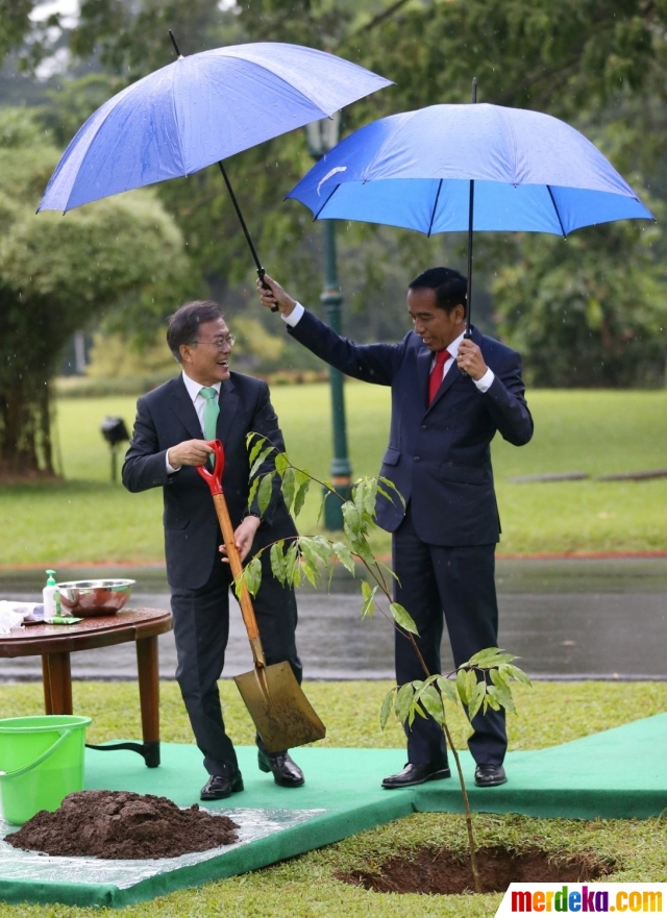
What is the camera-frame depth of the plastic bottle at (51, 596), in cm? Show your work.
Edge pixels: (48, 569), (51, 621)
True size across the view ~ 24.2 cm
Size in the image = sqrt((51 - 48)**2 + (621 - 569)**2) = 52 px
Focal length ~ 2750 px
Depth = focal length * true size / size in the image = 2750 * 24.2 / 52 = 1279.8 cm
